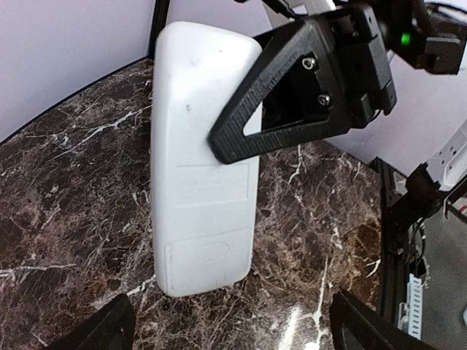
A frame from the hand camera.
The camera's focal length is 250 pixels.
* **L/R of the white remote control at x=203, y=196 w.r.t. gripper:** left
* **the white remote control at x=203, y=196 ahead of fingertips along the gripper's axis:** 0.04 m
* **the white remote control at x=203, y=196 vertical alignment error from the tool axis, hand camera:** up: 0.03 m
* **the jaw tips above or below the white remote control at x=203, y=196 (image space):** below
